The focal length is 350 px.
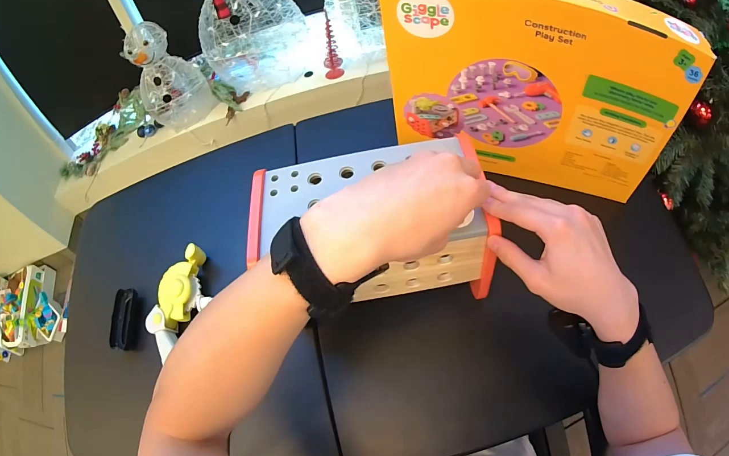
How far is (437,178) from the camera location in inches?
9.15

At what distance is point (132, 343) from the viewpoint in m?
0.486

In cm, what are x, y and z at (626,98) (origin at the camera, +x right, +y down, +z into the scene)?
(31.0, -15.7, 31.1)

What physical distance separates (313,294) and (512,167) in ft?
1.324

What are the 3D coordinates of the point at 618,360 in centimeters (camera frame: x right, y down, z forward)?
(22.8, 12.2, 23.9)

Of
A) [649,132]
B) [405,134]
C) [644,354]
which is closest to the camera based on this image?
[644,354]

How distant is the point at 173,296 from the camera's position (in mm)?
475

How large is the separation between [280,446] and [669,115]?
657mm

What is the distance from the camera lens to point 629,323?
229mm

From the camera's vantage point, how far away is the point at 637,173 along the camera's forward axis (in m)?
0.399

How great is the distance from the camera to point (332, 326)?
46.0cm

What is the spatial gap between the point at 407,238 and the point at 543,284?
0.132 m

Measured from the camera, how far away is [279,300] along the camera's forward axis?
0.218m

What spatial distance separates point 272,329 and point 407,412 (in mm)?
272

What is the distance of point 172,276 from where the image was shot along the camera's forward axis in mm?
494

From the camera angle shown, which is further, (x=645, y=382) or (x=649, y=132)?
(x=649, y=132)

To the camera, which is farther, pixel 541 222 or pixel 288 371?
pixel 288 371

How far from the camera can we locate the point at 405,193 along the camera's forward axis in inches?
8.92

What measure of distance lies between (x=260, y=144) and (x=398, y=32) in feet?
1.252

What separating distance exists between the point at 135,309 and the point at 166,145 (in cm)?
111.7

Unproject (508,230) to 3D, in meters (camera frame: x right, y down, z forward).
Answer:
(0.133, 0.002, 0.304)

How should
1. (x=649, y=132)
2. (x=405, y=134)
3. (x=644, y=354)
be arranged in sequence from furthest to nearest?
(x=405, y=134), (x=649, y=132), (x=644, y=354)
